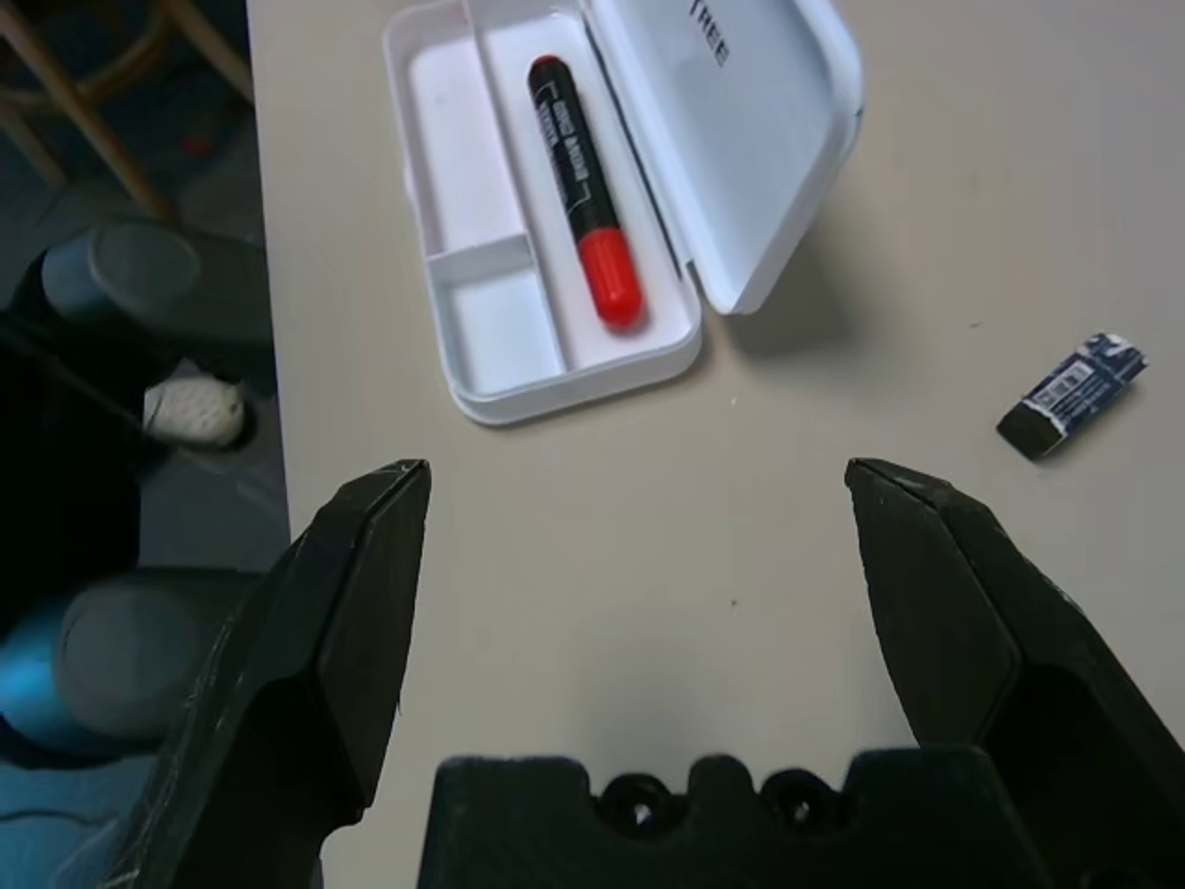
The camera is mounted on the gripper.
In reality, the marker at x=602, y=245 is 1.6 cm wide.
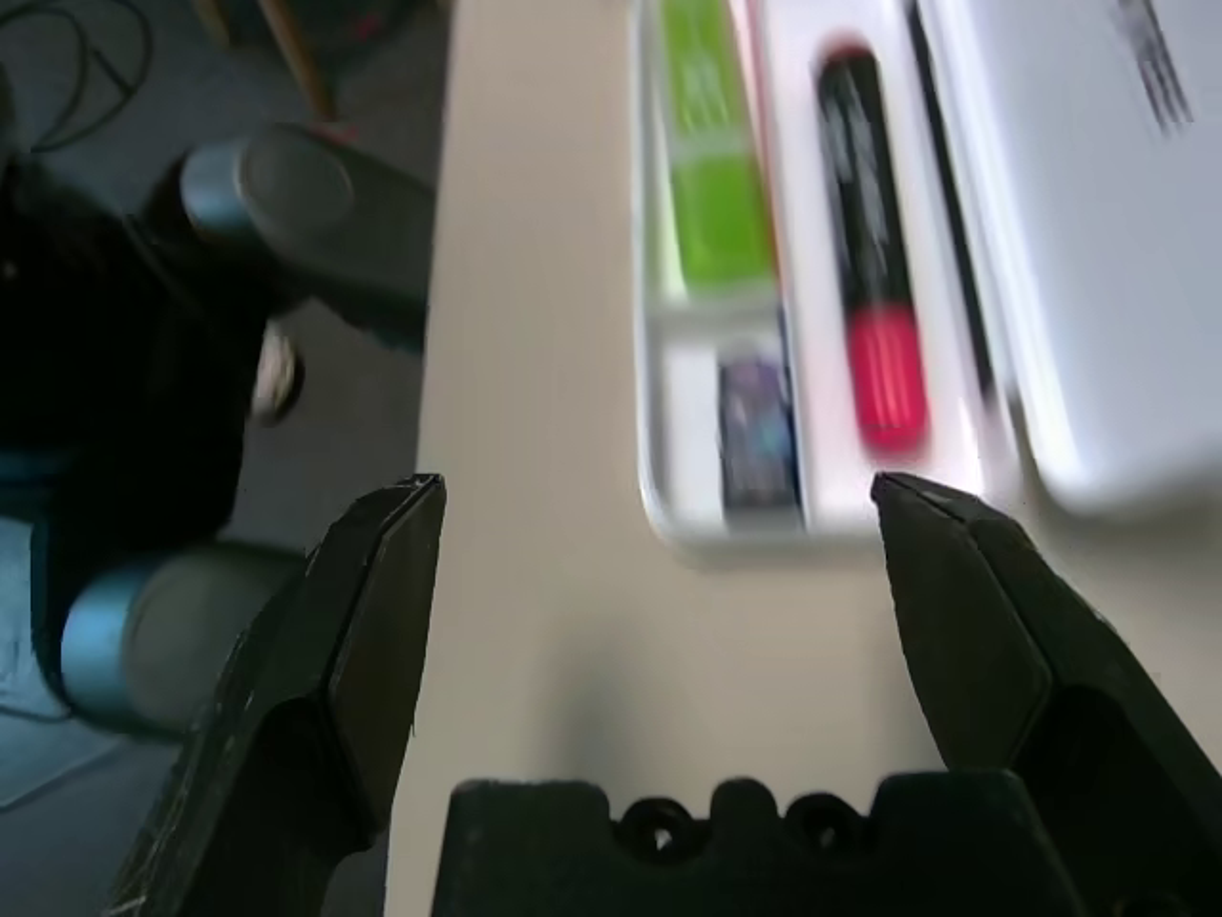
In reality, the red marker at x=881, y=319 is 1.6 cm wide.
